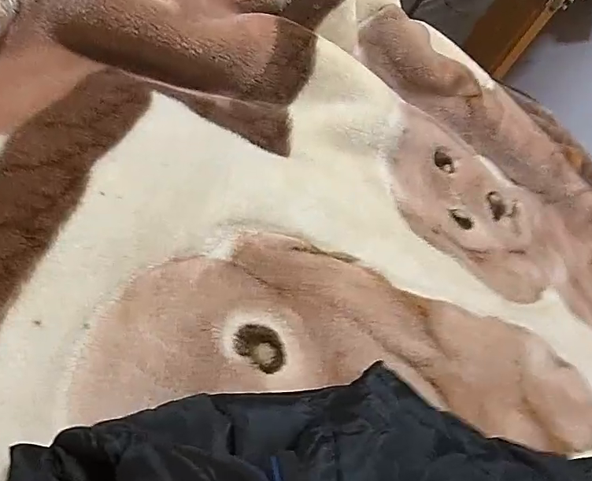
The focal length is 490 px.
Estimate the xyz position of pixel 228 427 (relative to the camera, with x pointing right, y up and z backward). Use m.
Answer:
(-0.027, -0.076, -0.187)

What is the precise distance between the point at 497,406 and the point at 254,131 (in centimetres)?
28.9

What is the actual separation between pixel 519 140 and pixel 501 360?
42.4 centimetres

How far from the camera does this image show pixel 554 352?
0.41 meters

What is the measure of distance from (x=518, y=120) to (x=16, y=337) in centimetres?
71.8

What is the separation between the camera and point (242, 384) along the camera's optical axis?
241 mm

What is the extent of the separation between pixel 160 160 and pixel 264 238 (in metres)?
0.09

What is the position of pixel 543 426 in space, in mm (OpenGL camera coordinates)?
(208, -137, -338)

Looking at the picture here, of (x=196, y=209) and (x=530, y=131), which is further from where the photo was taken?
(x=530, y=131)

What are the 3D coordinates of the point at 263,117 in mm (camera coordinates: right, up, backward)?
(-26, 110, -421)

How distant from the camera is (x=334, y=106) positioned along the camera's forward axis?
1.556 feet

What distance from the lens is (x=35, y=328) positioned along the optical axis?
0.20 metres

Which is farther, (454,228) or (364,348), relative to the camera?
(454,228)

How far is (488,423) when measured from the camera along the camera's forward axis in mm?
308

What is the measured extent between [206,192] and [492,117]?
502mm

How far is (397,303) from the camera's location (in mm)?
335

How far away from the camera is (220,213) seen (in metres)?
0.31

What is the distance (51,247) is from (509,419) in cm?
33.0

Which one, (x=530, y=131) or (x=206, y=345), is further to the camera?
(x=530, y=131)

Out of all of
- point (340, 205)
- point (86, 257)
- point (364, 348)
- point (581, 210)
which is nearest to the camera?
point (86, 257)

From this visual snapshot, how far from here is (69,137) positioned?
29.0 centimetres

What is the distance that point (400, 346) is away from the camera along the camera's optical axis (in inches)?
12.19

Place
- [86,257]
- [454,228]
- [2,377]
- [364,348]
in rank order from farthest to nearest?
[454,228], [364,348], [86,257], [2,377]
